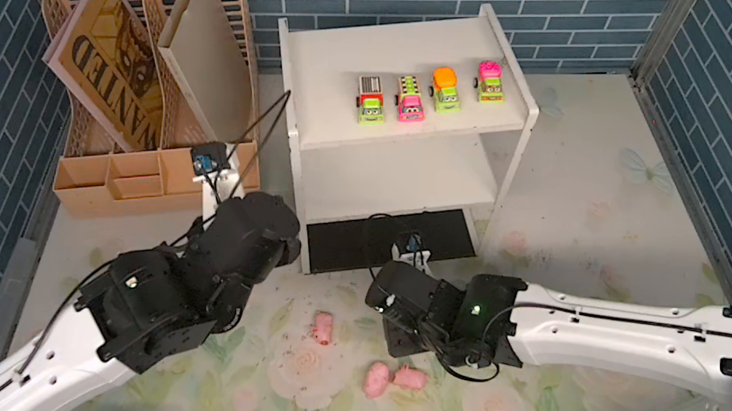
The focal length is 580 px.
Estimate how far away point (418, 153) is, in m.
0.889
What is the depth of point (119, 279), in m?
0.462
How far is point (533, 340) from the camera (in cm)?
53.3
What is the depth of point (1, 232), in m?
0.977
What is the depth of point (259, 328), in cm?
88.7
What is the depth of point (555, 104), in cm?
118.6
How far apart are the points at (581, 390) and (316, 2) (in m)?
0.791
